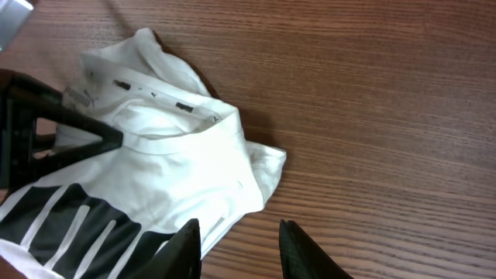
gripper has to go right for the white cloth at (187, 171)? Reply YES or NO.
NO
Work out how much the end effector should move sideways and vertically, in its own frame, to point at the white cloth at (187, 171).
0.050 m to the left, then 0.043 m down
